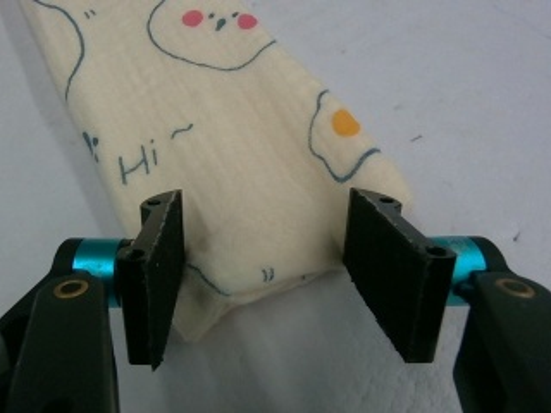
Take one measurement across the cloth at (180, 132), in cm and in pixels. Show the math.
Real size ≈ 7.8 cm
Opposite edges: (100, 174), (304, 69)
Size in the image = √((304 − 100)² + (174 − 69)²) = 229 px
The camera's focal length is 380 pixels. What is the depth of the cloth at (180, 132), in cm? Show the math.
Distance = focal length × real size / size in the image = 380 × 7.8 / 229 = 12.9 cm
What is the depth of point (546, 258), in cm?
10.4
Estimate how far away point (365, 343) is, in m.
0.097
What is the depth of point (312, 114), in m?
0.115
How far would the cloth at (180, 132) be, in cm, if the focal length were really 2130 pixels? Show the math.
Distance = focal length × real size / size in the image = 2130 × 7.8 / 229 = 72.6 cm
